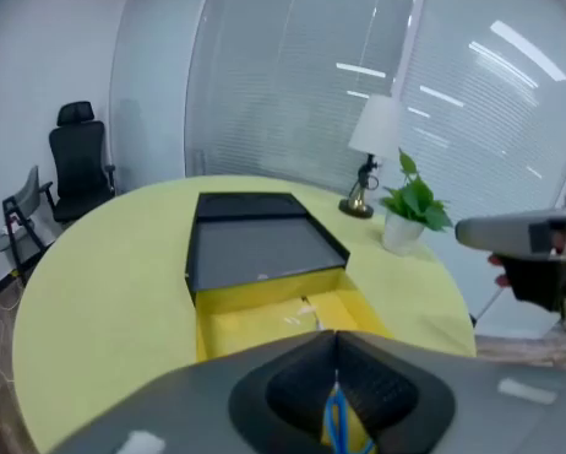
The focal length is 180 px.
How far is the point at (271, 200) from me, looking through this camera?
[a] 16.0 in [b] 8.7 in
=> [a]
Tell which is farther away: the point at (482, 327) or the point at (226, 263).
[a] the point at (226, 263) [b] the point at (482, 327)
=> [b]
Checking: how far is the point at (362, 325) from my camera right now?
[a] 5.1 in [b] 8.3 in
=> [b]
